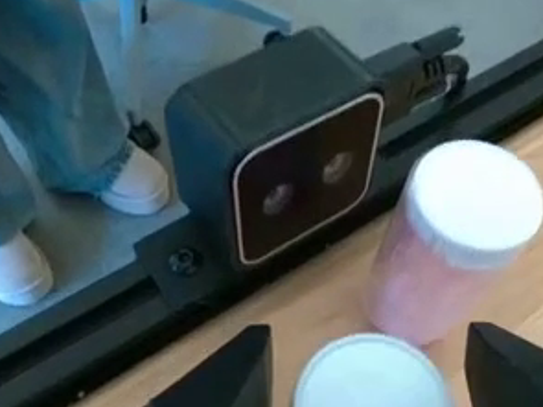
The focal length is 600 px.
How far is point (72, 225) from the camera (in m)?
1.159
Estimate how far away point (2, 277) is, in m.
1.020
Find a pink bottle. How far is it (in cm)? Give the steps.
Location: (466, 220)
Opposite edges: (393, 217), (505, 268)
Apparent size = sqrt((505 - 393)**2 + (268 - 217)**2) = 123 px
Real size ~ 2.5 cm
Depth = focal length * real size / apparent size = 600 * 2.5 / 123 = 12.2 cm
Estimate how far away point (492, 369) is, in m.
0.099
